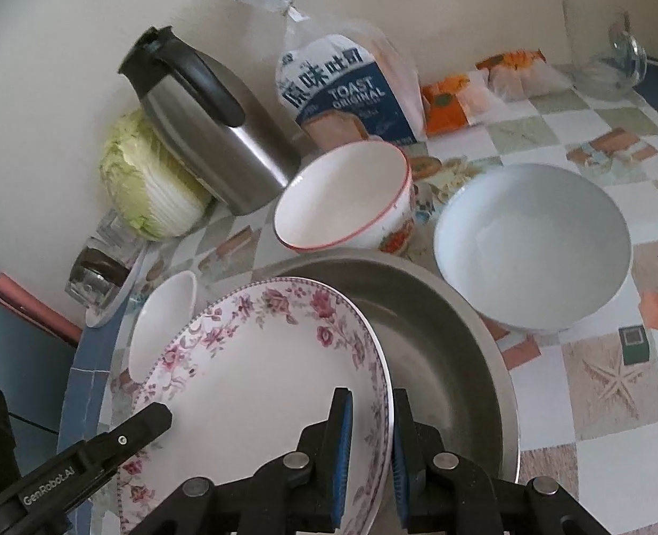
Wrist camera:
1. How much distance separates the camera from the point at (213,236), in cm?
44.6
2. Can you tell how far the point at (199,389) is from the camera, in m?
0.193
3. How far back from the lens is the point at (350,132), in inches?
13.2
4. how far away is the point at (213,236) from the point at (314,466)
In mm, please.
417
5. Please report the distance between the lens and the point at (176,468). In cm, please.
16.1
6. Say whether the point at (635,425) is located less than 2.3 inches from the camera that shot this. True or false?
false
